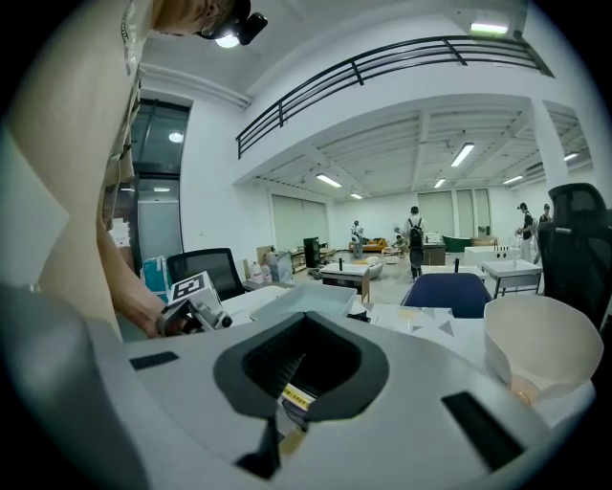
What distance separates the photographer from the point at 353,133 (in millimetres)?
2852

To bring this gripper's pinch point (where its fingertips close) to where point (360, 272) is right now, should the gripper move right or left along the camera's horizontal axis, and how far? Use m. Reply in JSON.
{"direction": "right", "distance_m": 0.995}

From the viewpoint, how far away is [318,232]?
8755 millimetres

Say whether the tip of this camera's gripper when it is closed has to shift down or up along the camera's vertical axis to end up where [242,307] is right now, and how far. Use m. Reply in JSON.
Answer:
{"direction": "down", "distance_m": 0.329}

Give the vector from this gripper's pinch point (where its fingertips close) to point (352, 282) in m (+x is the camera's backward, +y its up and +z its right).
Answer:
(-2.495, -0.731, 0.896)

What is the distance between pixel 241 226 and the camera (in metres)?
4.779

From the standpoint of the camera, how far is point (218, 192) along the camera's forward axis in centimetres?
406.8

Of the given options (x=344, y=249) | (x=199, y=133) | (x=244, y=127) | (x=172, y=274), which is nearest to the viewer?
(x=172, y=274)

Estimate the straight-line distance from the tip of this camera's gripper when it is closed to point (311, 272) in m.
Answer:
6.388

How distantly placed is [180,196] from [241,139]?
2863 mm

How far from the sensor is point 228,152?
163.19 inches

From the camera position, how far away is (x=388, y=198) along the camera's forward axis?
7982mm

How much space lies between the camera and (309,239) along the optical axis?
722.2 centimetres

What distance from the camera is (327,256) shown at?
28.385 ft

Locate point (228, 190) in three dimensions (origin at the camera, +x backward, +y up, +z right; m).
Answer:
(-4.317, 1.678, -2.567)

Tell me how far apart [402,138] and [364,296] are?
3.988m

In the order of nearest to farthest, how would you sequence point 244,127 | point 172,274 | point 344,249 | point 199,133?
point 172,274 → point 199,133 → point 244,127 → point 344,249

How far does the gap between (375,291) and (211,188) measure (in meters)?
5.749

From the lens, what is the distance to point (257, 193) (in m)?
5.246

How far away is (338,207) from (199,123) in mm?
8842

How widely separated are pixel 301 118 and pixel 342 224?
310.78 inches

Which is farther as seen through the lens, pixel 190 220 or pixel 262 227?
pixel 262 227

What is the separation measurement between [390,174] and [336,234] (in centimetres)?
528.8

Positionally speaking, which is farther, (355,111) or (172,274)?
(355,111)

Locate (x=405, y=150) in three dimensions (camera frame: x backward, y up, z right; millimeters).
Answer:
(-3382, 2719, 3011)

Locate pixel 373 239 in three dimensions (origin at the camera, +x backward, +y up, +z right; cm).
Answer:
(-890.5, 11.1, 444.2)

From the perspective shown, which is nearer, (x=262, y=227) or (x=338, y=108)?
(x=338, y=108)
